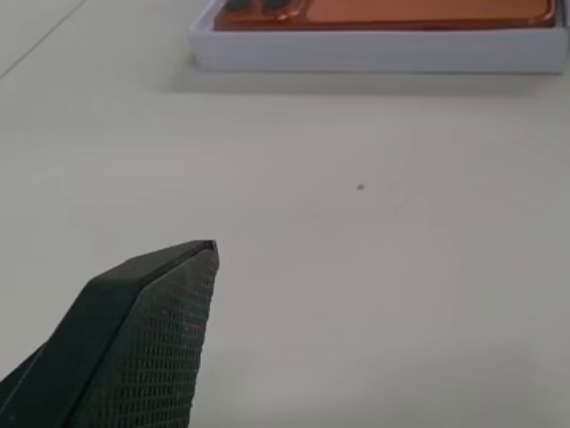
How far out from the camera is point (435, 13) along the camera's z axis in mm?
269

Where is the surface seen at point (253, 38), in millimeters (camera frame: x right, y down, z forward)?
(-14, -81, 291)

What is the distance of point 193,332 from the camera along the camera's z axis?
0.10 m

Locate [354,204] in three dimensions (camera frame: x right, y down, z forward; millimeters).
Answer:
(25, -3, 220)

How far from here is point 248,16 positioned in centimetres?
29.8

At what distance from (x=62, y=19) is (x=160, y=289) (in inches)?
13.76

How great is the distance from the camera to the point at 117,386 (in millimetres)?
69

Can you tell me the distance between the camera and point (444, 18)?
0.871 feet

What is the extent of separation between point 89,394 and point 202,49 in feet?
0.86

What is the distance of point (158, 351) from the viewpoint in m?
0.08

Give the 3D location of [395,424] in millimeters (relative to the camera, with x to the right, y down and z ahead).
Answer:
(27, 52, 152)

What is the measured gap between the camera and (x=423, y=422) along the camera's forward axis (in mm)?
151

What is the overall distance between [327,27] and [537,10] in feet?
0.30

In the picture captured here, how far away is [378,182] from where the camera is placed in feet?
0.74

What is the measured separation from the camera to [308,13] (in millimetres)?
291
